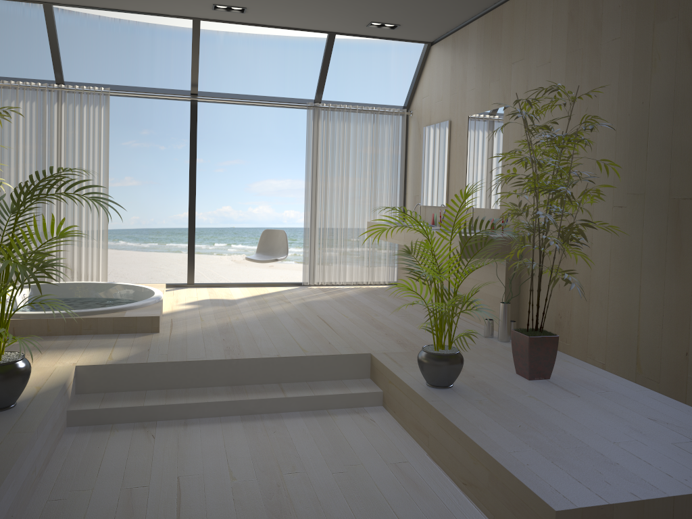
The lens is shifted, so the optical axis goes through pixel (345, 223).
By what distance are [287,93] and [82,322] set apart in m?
13.3

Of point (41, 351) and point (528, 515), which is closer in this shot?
point (528, 515)

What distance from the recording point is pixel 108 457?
2.93 metres

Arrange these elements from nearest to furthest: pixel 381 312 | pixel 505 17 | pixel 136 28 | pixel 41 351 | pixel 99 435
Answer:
pixel 99 435
pixel 41 351
pixel 505 17
pixel 381 312
pixel 136 28

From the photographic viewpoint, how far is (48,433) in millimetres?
2844

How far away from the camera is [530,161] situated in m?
3.50

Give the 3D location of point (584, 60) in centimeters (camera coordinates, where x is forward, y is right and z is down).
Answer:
(402, 161, -110)

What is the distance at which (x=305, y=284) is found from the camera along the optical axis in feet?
22.4

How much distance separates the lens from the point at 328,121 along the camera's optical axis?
6.80 metres

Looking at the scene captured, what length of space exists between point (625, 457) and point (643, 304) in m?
1.25

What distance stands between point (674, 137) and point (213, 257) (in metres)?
14.6

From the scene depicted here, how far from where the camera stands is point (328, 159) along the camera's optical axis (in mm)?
6807

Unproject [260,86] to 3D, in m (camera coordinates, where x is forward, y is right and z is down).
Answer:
(16.78, -2.40, -3.84)

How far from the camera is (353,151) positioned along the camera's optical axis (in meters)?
6.92

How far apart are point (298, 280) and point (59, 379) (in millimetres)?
13895

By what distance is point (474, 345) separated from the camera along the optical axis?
432 centimetres

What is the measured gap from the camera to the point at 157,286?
228 inches

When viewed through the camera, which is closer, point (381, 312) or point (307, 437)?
point (307, 437)

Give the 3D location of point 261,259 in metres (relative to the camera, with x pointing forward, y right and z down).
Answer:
(6.16, -0.87, 0.37)

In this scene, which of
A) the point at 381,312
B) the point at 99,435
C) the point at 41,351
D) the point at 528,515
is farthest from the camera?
the point at 381,312

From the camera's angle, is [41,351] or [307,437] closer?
[307,437]

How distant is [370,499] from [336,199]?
4544 millimetres

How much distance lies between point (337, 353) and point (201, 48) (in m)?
14.2
